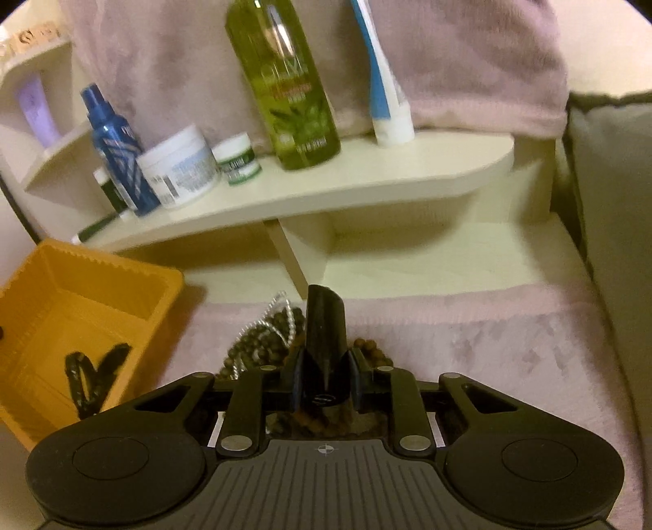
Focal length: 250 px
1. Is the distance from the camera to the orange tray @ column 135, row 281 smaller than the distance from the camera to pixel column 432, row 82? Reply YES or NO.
NO
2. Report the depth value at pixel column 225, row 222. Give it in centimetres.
approximately 17.9 cm
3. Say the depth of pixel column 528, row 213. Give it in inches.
approximately 7.7 in
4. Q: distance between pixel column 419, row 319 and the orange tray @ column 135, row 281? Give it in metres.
approximately 0.248 m
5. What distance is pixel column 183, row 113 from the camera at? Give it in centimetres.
approximately 18.8 cm
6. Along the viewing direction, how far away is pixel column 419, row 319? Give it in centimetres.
approximately 16.9 cm
